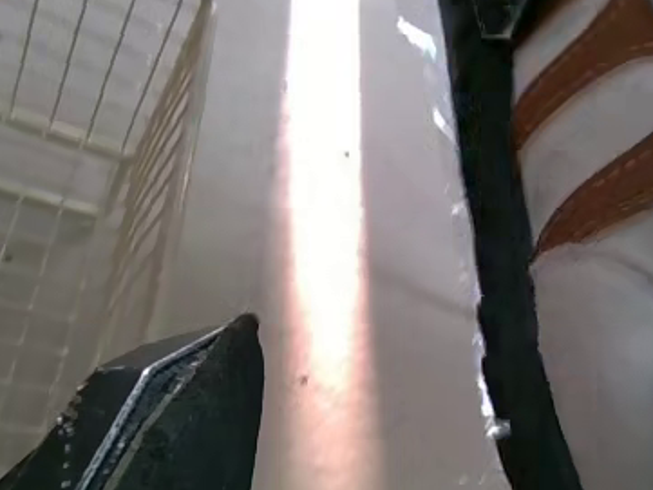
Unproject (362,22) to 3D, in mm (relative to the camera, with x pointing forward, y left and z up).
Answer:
(516, -27, 156)

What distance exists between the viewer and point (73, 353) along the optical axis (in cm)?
26.2

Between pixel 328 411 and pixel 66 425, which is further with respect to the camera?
pixel 328 411

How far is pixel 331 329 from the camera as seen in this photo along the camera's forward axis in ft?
1.072

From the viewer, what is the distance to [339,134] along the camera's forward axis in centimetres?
42.3

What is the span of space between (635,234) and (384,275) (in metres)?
0.270

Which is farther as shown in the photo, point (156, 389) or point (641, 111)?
point (641, 111)

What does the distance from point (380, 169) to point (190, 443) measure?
14.02 inches

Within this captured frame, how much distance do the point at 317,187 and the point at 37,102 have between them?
13.5 centimetres

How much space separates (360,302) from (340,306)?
0.012 metres

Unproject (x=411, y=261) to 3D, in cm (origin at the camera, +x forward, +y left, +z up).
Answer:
(38.4, -4.6, -0.9)

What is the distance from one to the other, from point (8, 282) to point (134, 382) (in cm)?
21.4

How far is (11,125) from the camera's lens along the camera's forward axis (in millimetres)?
310

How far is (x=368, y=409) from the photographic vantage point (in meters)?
0.307

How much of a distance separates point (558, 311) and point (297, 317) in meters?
0.230

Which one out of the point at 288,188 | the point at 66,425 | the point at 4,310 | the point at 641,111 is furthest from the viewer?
the point at 288,188

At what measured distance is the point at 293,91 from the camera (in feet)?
1.406

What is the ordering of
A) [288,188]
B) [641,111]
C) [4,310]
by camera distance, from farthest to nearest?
[288,188] > [4,310] > [641,111]

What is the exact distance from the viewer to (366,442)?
29.5 cm

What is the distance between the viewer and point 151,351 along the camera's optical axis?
0.272 feet

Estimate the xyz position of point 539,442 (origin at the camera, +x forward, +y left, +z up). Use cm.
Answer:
(9.1, -2.9, -2.6)

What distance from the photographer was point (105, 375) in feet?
0.252

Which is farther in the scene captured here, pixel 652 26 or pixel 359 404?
pixel 359 404
